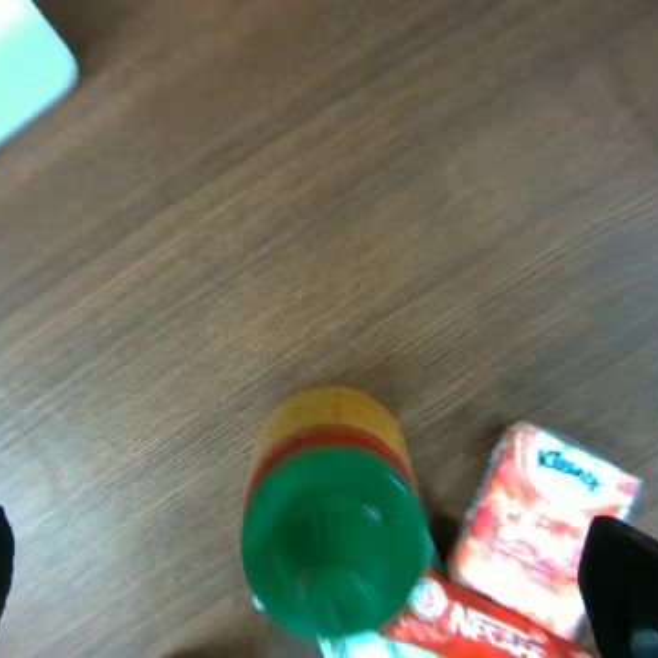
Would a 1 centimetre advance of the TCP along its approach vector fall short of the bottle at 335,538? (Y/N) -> Y.
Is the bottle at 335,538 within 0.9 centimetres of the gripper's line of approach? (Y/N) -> N.
